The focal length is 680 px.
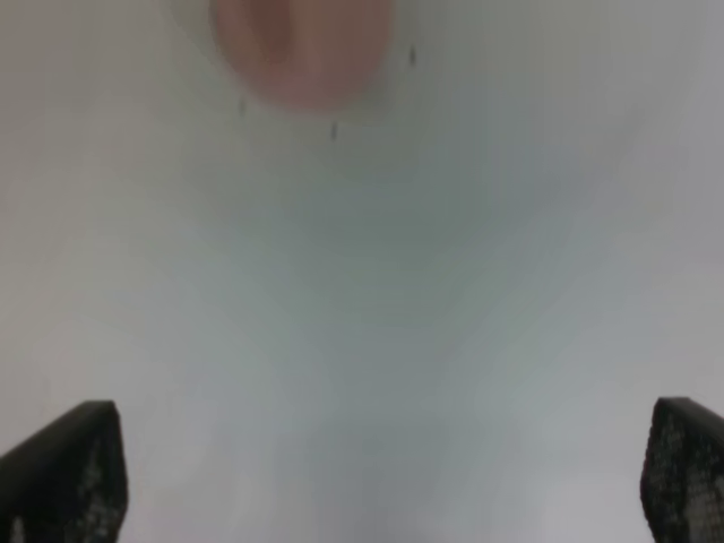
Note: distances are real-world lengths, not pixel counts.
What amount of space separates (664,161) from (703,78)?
0.106 feet

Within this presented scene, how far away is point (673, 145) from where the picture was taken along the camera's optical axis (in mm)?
252

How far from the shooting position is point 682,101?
0.251 metres

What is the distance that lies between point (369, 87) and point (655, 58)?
0.104 m

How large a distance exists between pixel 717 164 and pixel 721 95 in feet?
0.082

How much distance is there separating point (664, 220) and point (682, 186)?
14 mm

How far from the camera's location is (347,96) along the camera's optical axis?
0.256 metres

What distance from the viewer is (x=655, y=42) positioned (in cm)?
24.9

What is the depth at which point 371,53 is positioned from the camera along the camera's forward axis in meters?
0.253

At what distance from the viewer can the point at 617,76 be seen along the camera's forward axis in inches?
9.84

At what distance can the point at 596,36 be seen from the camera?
249 millimetres

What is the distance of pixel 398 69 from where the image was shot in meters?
0.253

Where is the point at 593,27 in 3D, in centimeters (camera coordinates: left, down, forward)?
(-8.4, -9.0, 24.9)

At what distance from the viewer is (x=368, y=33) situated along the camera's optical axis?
25.2cm

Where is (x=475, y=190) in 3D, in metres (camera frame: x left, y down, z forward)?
(-0.043, -0.032, 0.254)

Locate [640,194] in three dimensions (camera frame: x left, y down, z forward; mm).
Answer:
(-104, -30, 254)

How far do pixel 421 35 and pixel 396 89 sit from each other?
0.069 ft
